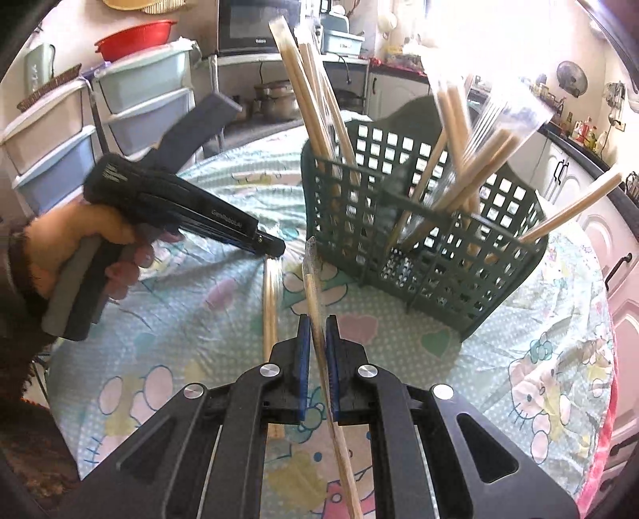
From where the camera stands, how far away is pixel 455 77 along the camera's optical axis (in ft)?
0.236

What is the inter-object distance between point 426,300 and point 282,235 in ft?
0.519

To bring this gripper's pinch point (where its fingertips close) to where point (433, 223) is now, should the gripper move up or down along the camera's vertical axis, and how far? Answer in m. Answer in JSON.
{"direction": "up", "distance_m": 0.061}

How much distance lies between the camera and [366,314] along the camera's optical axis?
0.196m

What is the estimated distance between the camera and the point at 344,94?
4.399ft

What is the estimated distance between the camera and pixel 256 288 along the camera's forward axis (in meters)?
0.209

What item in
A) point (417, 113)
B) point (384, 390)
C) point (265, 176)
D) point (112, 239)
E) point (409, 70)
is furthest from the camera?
point (409, 70)

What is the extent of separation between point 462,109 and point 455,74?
0.71 inches

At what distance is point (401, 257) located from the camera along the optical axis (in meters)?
0.181

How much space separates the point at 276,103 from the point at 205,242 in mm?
997

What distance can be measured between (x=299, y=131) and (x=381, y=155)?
384 mm

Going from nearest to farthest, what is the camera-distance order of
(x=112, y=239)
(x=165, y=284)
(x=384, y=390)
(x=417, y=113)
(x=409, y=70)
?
(x=384, y=390) → (x=112, y=239) → (x=417, y=113) → (x=165, y=284) → (x=409, y=70)

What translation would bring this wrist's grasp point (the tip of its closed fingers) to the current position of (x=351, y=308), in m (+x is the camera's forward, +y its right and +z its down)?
(0.071, 0.027, 0.002)

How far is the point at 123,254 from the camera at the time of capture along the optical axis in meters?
0.128

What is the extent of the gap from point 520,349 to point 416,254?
0.151m

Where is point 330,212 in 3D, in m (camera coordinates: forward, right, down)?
(0.190, 0.010, -0.039)

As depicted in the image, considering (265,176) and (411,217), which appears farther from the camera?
(265,176)

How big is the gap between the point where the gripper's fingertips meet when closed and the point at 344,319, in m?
0.068

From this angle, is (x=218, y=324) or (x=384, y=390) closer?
(x=384, y=390)

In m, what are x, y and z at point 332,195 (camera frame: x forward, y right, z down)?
(0.177, 0.011, -0.050)

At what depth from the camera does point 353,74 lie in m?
1.305

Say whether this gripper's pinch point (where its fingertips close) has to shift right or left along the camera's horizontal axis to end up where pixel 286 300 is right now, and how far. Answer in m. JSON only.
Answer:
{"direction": "left", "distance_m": 0.027}

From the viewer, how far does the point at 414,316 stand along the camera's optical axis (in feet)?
0.639

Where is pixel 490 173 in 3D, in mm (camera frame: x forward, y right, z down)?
(85, 78, -40)

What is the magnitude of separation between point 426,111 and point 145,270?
30.9cm

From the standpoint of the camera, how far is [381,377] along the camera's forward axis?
0.074 metres

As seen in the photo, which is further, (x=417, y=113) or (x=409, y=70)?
(x=409, y=70)
